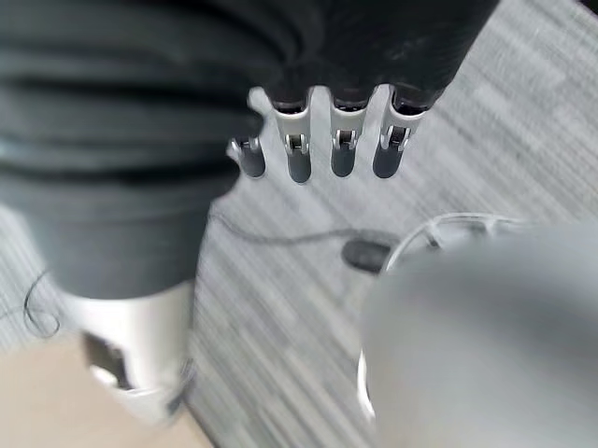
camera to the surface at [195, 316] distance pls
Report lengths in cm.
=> around 67.2 centimeters
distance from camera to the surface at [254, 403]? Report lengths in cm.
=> around 64.1 centimeters
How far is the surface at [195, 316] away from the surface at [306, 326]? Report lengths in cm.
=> around 25.8 centimeters
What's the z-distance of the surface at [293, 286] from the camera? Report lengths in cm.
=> around 62.8 centimeters
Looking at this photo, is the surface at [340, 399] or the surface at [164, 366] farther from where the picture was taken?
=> the surface at [340, 399]
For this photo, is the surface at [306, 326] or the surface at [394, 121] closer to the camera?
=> the surface at [394, 121]
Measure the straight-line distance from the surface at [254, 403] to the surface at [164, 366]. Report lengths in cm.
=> around 63.3 centimeters
